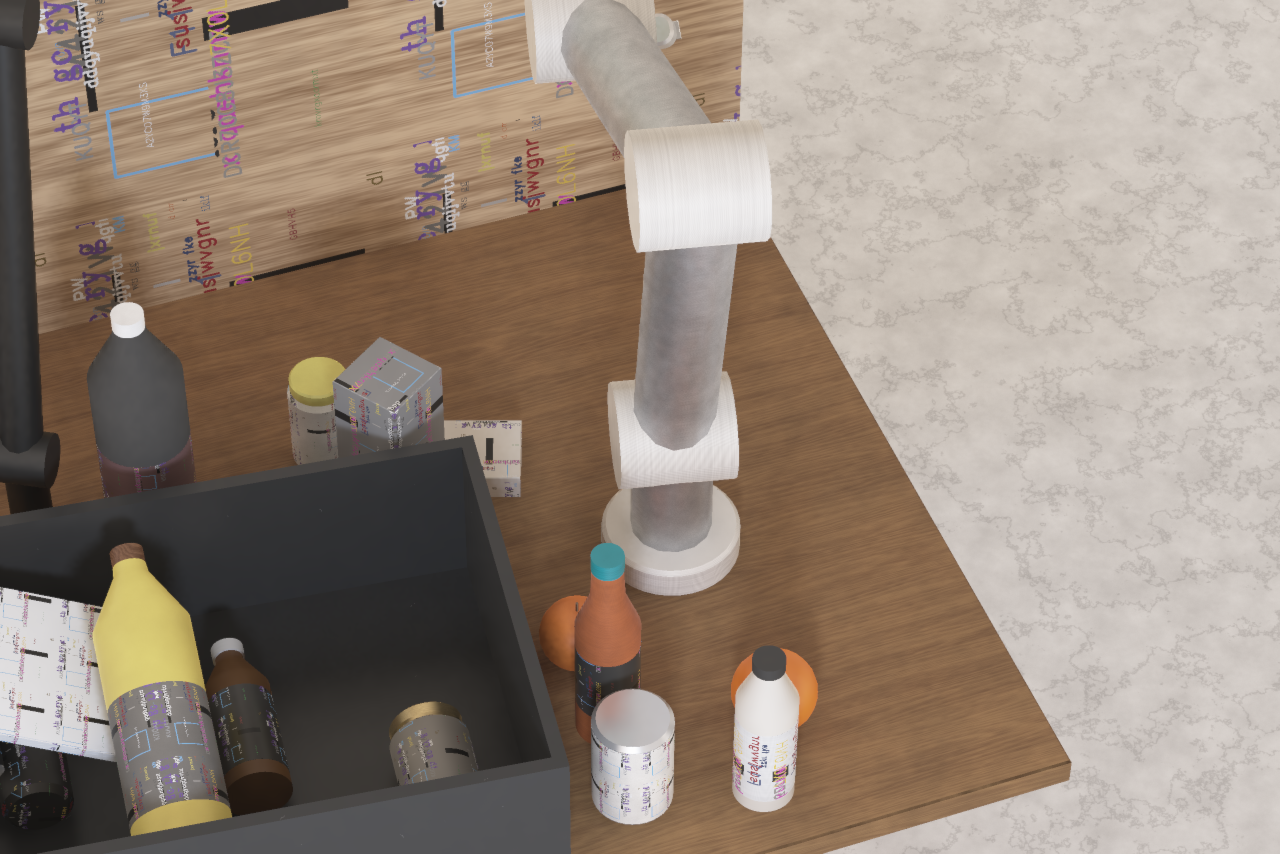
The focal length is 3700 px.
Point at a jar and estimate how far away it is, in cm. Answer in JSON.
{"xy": [313, 409], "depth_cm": 355.1}
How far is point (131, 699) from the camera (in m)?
3.215
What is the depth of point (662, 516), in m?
3.471
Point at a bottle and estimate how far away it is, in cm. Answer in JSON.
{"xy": [246, 732], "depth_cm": 331.3}
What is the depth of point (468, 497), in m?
3.429
